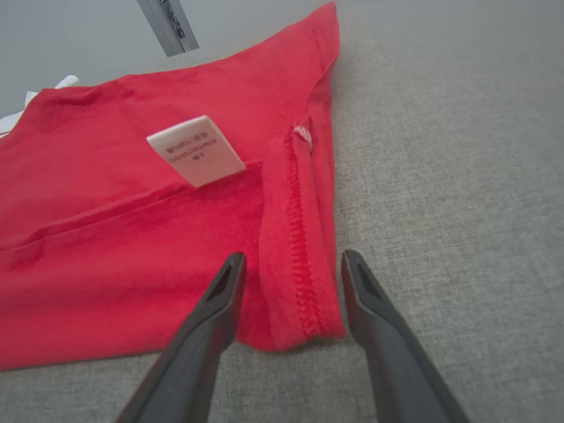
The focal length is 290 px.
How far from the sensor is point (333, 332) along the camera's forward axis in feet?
0.288

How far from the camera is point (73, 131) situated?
23.7 cm

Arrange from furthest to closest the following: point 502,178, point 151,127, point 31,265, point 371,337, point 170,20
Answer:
point 170,20, point 151,127, point 31,265, point 502,178, point 371,337

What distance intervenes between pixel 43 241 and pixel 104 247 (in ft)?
0.132

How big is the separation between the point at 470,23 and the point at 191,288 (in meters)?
0.269

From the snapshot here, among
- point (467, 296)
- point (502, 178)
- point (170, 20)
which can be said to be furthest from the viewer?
point (170, 20)

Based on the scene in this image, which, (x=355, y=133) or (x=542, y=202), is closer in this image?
(x=542, y=202)

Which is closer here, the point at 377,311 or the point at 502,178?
the point at 377,311

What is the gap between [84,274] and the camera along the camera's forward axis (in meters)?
0.127

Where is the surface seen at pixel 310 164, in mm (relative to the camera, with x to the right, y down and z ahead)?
(11, -18, 115)

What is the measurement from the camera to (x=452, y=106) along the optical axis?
156mm

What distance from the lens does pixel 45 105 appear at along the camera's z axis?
0.819 feet

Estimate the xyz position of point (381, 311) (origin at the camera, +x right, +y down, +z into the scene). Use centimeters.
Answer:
(2.7, 2.7, 7.6)

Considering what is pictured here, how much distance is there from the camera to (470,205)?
0.115 meters

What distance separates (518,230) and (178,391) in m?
0.124

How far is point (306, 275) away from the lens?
0.091 meters

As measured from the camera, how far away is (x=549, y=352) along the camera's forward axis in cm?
8.0

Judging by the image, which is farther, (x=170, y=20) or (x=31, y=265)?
(x=170, y=20)

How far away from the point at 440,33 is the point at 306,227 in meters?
0.210

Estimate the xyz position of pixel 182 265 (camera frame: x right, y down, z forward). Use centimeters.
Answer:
(-4.1, 2.2, 11.8)

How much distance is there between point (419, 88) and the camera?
17.2cm

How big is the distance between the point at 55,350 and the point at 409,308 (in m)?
0.144
